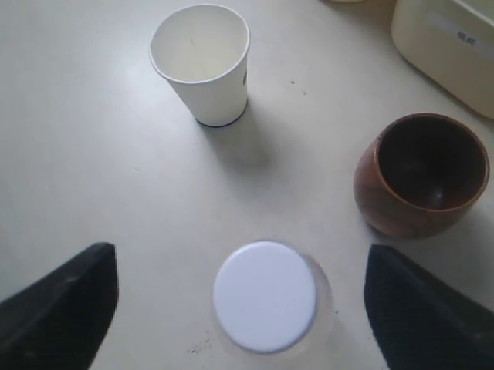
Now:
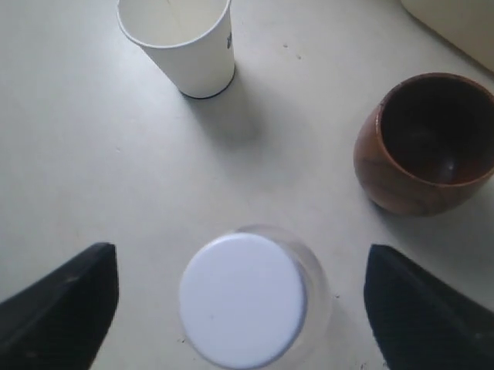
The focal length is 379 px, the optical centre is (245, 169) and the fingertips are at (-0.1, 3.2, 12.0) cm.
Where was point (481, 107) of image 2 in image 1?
[465, 144]
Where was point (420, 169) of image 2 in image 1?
[412, 196]
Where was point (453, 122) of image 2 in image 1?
[441, 156]
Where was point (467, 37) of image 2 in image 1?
[455, 82]
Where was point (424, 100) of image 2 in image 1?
[415, 136]
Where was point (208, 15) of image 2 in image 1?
[224, 55]
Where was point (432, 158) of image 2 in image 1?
[423, 187]
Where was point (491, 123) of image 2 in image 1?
[473, 158]
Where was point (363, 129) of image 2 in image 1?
[362, 159]
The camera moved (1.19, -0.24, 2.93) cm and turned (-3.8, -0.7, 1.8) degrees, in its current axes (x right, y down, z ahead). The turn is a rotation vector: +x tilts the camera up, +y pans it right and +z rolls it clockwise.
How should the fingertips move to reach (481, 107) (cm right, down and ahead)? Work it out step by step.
Match in image 1: (465, 144)
Lens distortion: small
Corrected for the turn = (465, 144) rotated by (3.8, 0.7, -1.8) degrees = (472, 111)
Shift in x = 472 - 481 = -9 px, too small to triangulate
Depth ≈ 20.8 cm
Right of the camera ≈ 12.7 cm
Down from the camera ≈ -3.3 cm
From the fingertips = (right, down, depth) - fingertips = (12.7, -3.3, 20.8) - (-0.1, 3.2, 12.0) = (12.8, -6.5, 8.8) cm
Would closing now pinch that exact spot? no
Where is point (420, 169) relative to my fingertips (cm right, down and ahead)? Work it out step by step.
Match in image 1: (412, 196)
Lens distortion: small
Corrected for the turn = (412, 196) rotated by (3.8, 0.7, -1.8) degrees = (418, 166)
Shift in y = 166 - 169 = -3 px, too small to triangulate
Depth ≈ 26.0 cm
Right of the camera ≈ 11.8 cm
Down from the camera ≈ 0.0 cm
From the fingertips = (right, down, depth) - fingertips = (11.8, 0.0, 26.0) - (-0.1, 3.2, 12.0) = (11.9, -3.2, 14.0) cm
Would closing now pinch that exact spot? no
